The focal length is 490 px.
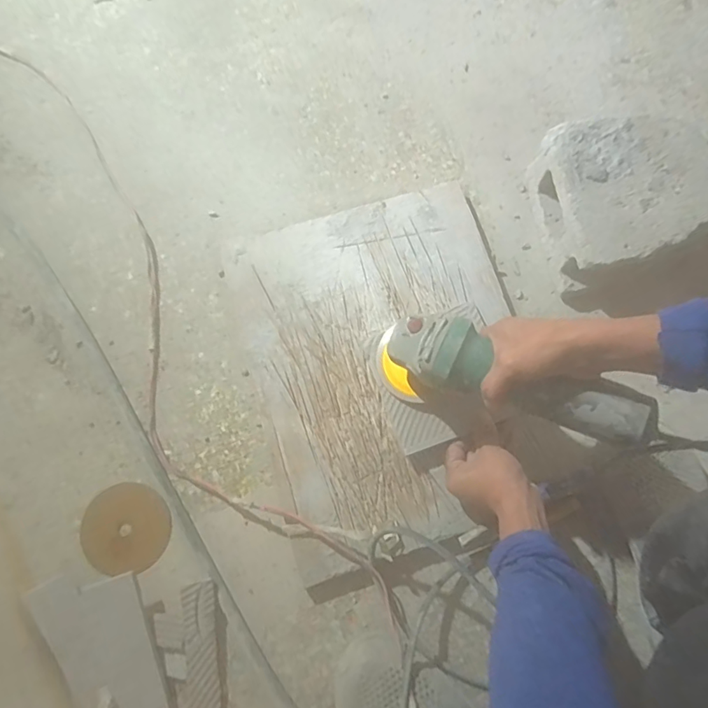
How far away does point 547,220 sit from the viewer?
0.646 m

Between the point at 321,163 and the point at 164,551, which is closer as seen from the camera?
the point at 164,551

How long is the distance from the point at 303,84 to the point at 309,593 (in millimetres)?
699

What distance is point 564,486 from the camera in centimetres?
57.1

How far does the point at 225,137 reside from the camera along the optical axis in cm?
71.1

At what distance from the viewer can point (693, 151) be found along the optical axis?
593 mm

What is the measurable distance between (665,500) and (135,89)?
2.928 feet

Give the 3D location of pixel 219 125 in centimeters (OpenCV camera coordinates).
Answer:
(-19.6, -33.6, 71.8)

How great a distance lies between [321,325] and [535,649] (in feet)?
1.314

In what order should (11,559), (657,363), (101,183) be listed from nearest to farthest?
(657,363) < (11,559) < (101,183)

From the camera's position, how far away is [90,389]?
24.30 inches

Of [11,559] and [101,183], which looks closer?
[11,559]

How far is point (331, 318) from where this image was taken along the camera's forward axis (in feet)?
2.018

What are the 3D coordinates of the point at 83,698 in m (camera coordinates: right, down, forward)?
(-0.282, 0.359, 0.511)

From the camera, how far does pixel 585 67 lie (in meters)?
0.735

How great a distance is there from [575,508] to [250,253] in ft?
1.655

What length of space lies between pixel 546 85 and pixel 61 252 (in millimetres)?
735

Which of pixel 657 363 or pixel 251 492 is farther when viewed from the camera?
pixel 251 492

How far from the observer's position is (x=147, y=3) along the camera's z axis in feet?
2.557

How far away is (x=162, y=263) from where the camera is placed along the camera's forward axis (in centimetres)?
66.1

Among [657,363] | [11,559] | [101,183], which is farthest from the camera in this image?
[101,183]

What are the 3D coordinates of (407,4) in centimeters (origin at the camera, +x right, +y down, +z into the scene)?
(8.4, -55.0, 76.9)

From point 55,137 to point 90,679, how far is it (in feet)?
2.321
